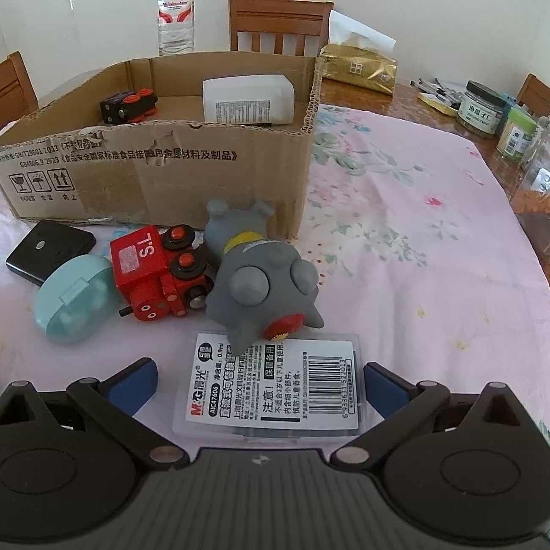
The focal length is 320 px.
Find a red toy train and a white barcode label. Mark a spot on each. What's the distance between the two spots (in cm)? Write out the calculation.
Red toy train: pixel (159, 272), depth ≈ 15.3 cm
White barcode label: pixel (283, 384), depth ≈ 13.8 cm
Offset across the image ≈ 8.0 cm
Depth offset = 15.3 − 13.8 = 1.5 cm
Distance = √(offset across the image² + depth offset²) = √(8.0² + 1.5²) = 8.1 cm
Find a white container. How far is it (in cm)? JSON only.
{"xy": [255, 98], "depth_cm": 24.4}
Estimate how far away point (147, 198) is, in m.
0.182
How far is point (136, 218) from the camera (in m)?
0.197
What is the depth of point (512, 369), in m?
0.148
